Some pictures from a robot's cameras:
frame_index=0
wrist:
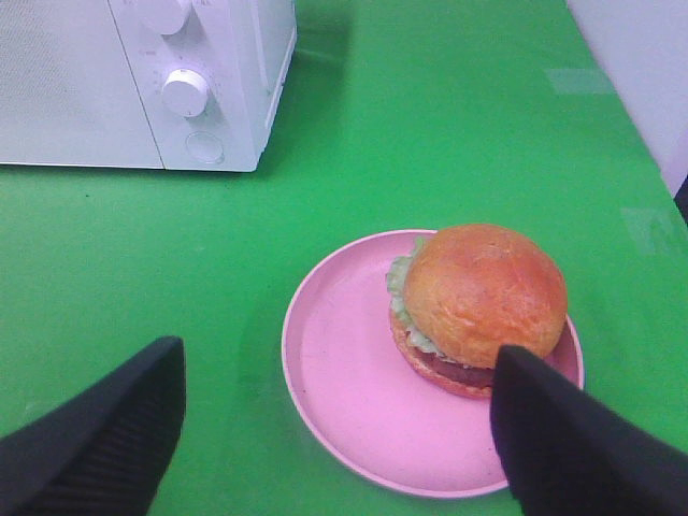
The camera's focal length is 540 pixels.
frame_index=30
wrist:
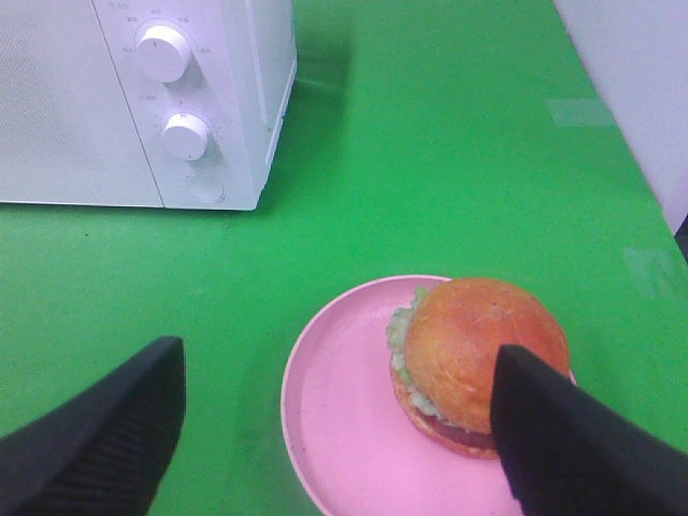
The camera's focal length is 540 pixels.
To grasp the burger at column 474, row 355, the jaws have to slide right.
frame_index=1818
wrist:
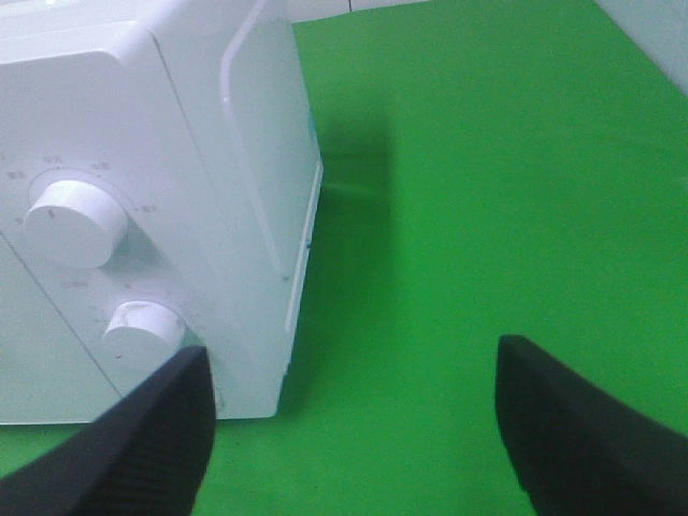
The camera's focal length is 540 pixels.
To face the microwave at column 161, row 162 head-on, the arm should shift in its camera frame up.
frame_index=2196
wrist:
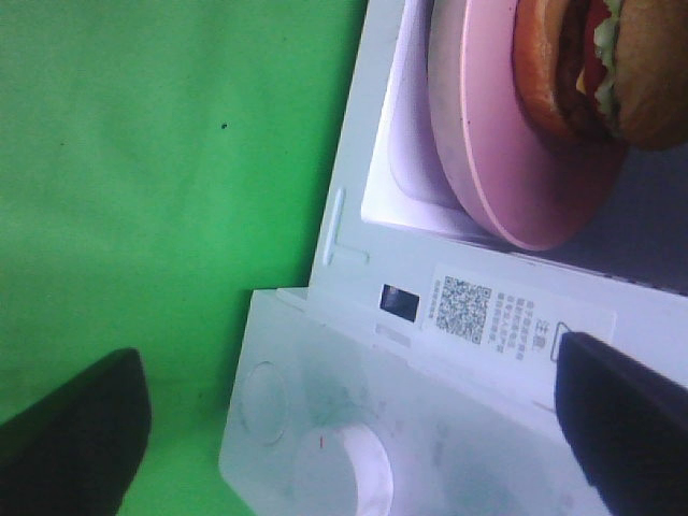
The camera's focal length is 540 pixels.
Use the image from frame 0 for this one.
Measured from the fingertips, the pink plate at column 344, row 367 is 27.3 cm away.
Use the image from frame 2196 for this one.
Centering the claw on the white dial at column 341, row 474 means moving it 0.0 cm left and 6.6 cm down.
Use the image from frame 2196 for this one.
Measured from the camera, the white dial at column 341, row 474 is 18.1 cm away.
